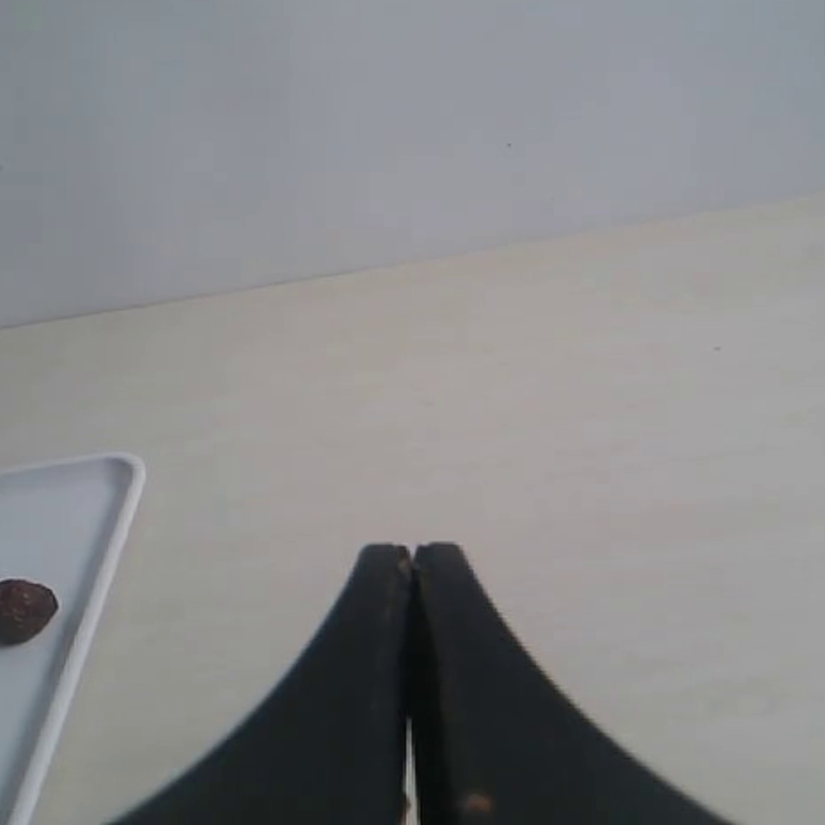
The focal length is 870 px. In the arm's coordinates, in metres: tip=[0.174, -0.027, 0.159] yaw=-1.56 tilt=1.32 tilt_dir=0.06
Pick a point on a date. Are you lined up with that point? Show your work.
Date: pixel (18, 609)
Spot straight below the gripper: below the picture
Error right in the picture: about -0.200 m
Error up in the picture: about 0.174 m
Picture right, in the arm's axes = (cos(yaw), sin(yaw)) = (cos(-1.56), sin(-1.56)) = (0.011, -1.000)
Picture up, in the arm's axes = (-sin(yaw), cos(yaw)) = (1.000, 0.011)
Move = error right * picture right + error up * picture up = -0.200 * (0.011, -1.000) + 0.174 * (1.000, 0.011) = (0.172, 0.202) m
New position = tip + move = (0.174, -0.027) + (0.172, 0.202) = (0.346, 0.175) m
Distance to move = sqrt(0.172^2 + 0.202^2) = 0.265 m
Lined up (within 0.02 m)? 0.265 >= 0.02, so no
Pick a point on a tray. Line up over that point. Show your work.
Tray: pixel (77, 508)
Spot straight below the gripper: below the picture
Error right in the picture: about -0.211 m
Error up in the picture: about 0.261 m
Picture right, in the arm's axes = (cos(yaw), sin(yaw)) = (cos(-1.56), sin(-1.56)) = (0.011, -1.000)
Picture up, in the arm's axes = (-sin(yaw), cos(yaw)) = (1.000, 0.011)
Move = error right * picture right + error up * picture up = -0.211 * (0.011, -1.000) + 0.261 * (1.000, 0.011) = (0.259, 0.214) m
New position = tip + move = (0.174, -0.027) + (0.259, 0.214) = (0.433, 0.187) m
Distance to move = sqrt(0.259^2 + 0.214^2) = 0.336 m
Lined up before the move (within 0.02 m)? 0.336 >= 0.02, so no
